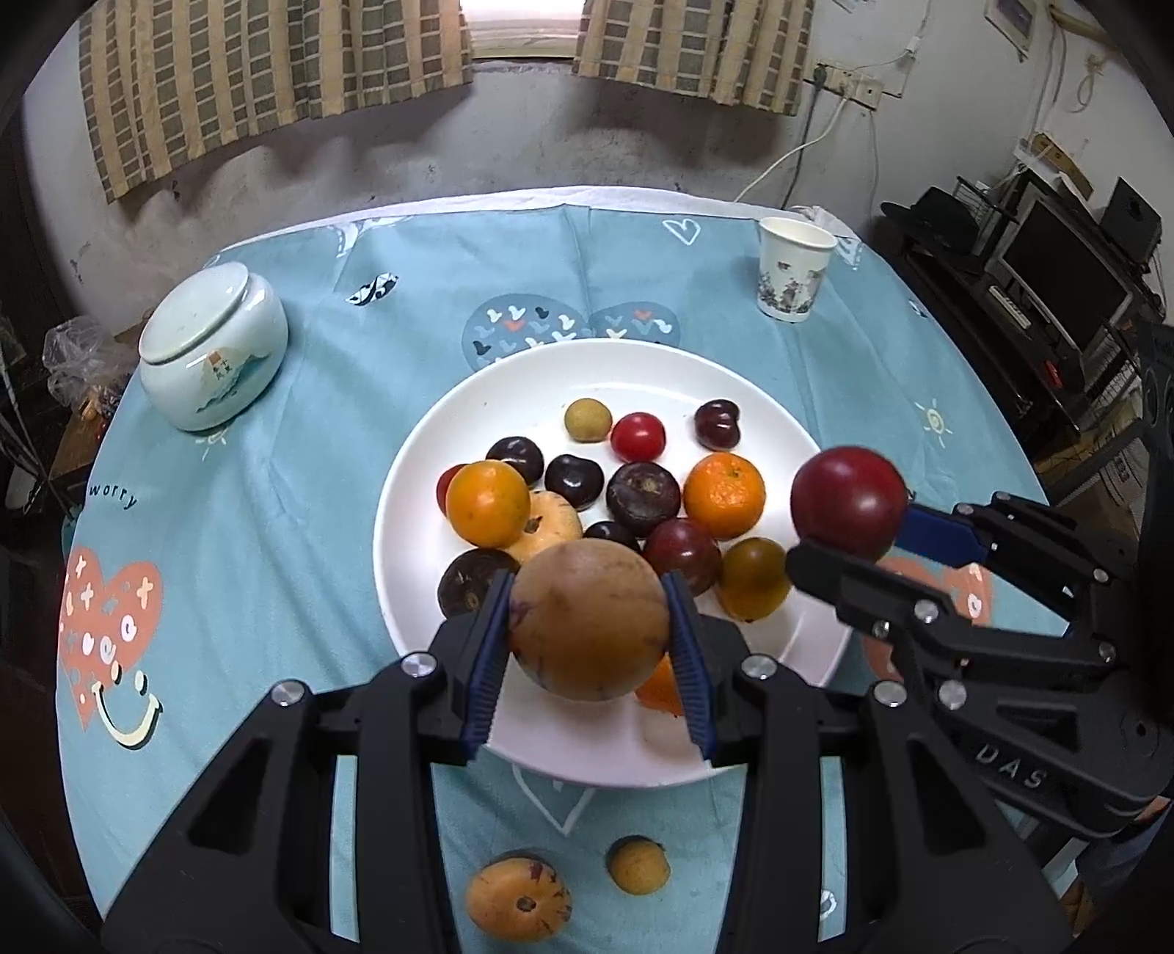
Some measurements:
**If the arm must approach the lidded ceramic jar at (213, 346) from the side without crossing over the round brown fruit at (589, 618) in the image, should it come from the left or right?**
left

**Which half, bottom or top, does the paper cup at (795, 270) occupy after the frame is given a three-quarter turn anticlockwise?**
bottom

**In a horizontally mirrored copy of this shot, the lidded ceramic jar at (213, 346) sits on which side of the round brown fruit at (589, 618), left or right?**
right

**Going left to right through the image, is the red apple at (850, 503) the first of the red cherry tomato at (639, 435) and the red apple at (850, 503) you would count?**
no

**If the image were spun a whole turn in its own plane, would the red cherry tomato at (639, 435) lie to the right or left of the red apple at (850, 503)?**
left

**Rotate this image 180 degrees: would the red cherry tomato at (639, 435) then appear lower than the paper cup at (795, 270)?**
no

